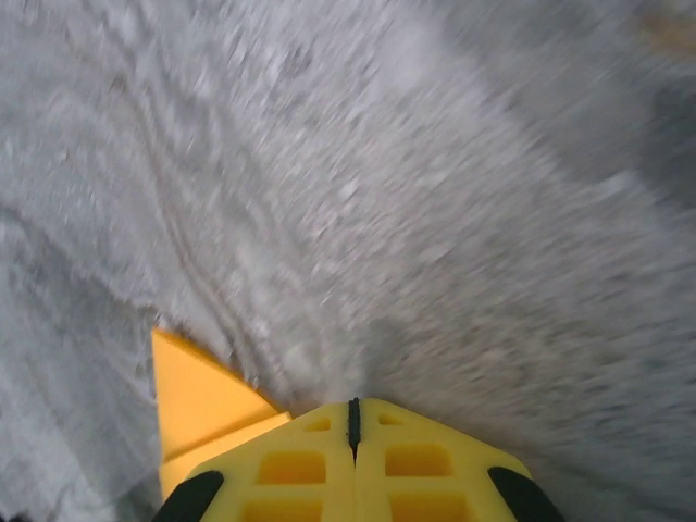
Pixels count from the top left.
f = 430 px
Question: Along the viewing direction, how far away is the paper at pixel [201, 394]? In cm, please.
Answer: about 13.8 cm

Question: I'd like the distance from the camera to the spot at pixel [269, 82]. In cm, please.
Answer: about 9.7 cm

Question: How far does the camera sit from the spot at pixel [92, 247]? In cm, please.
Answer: about 18.3 cm

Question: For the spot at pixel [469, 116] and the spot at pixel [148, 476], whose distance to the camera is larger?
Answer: the spot at pixel [148, 476]

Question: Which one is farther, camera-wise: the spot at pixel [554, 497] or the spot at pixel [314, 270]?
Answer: the spot at pixel [314, 270]

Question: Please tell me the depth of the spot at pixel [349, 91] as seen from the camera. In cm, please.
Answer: about 8.3 cm

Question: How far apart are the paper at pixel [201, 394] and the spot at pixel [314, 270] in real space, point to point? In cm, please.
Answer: about 7.0 cm

